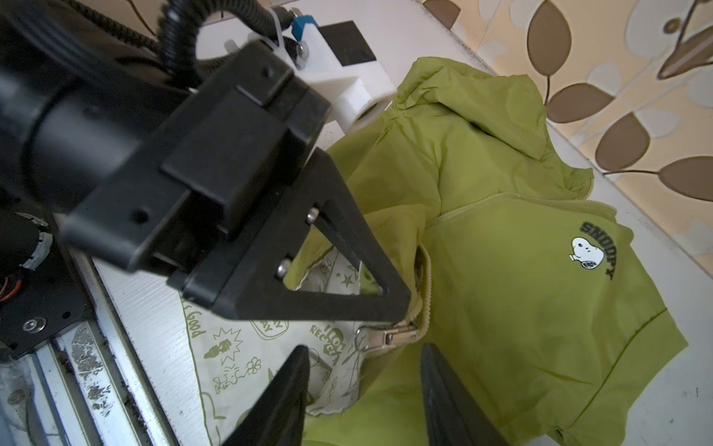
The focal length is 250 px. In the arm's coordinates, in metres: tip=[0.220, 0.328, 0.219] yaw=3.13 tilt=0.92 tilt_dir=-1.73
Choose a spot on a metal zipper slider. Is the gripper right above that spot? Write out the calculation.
Metal zipper slider: at (372, 338)
Going straight down, the gripper lands at: (328, 348)
Offset right in the picture ≈ 0.009 m
Offset up in the picture ≈ 0.008 m
Picture right, in the arm's axes = (cos(yaw), sin(yaw)) = (cos(3.13), sin(3.13)) = (-1.000, 0.012)
Picture up, in the arm's axes = (-sin(yaw), cos(yaw)) = (-0.012, -1.000)
Move = offset right × picture right + offset up × picture up = 0.009 × (-1.000, 0.012) + 0.008 × (-0.012, -1.000) = (-0.009, -0.008) m
New position = tip + move = (0.220, 0.328) + (-0.009, -0.008) = (0.211, 0.320) m
Length of the move = √((-0.009)² + (-0.008)²) = 0.012 m
Lined up (within 0.02 m)? 0.012 < 0.02, so yes
